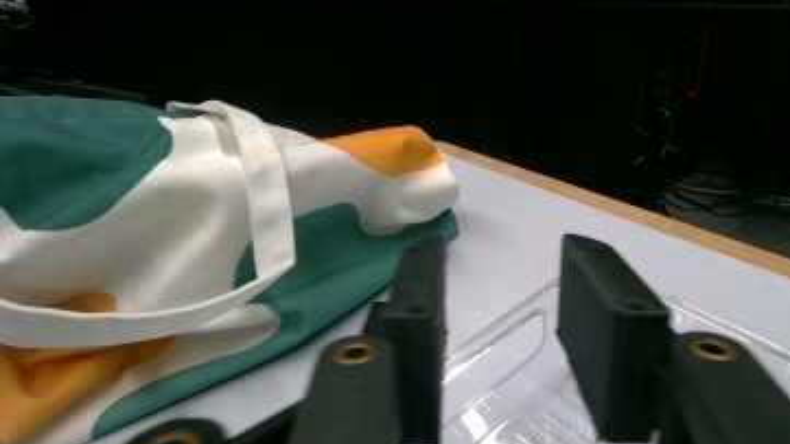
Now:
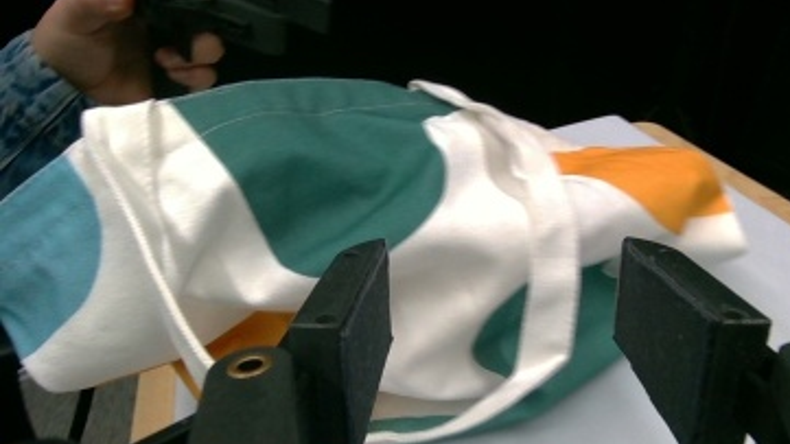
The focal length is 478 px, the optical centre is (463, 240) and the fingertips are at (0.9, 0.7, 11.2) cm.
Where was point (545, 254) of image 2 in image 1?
[259, 186]
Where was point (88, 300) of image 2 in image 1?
out of view
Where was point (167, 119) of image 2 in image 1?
out of view
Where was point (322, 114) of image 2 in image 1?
[65, 121]
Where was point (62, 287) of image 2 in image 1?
out of view
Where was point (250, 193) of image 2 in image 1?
out of view
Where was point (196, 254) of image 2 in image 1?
out of view
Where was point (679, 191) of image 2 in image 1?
[385, 145]
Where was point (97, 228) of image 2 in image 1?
out of view
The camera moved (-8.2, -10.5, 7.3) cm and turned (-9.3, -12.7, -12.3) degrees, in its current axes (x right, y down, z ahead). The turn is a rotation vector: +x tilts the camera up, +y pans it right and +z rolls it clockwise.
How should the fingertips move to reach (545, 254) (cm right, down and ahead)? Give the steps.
In image 1: (259, 186)
Lens distortion: small
Without the rotation = (259, 186) rotated by (9.3, 12.7, 12.3) degrees = (393, 81)
Shift in y = 81 - 254 = -173 px
Pixels from centre = 81 - 240 = -159 px
Depth = (focal length × move down - pixels from centre × move ahead) / shift = (478 × (-10.5) - (-159) × 7.3) / (-173) = (-5019 - (-1160.7)) / (-173) = -3858.3 / (-173) = 22.3 cm
Right of the camera = (x - centre x) × depth / focal length = (545 - 463) × 22.3 / 478 = 3.8 cm
Down from the camera = (y - centre y) × depth / focal length = (254 - 240) × 22.3 / 478 = 0.7 cm
Offset = (right, down, depth) - fingertips = (3.8, 0.7, 22.3) - (0.9, 0.7, 11.2) = (2.9, 0.0, 11.1) cm
Between the fingers? no
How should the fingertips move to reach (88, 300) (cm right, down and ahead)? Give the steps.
In image 1: out of view, so can't triangulate
Depth by eye ≈ 20.4 cm
Right of the camera ≈ -16.2 cm
Down from the camera ≈ 2.6 cm
Offset = (right, down, depth) - fingertips = (-16.2, 2.6, 20.4) - (0.9, 0.7, 11.2) = (-17.1, 1.9, 9.2) cm
Between the fingers? no
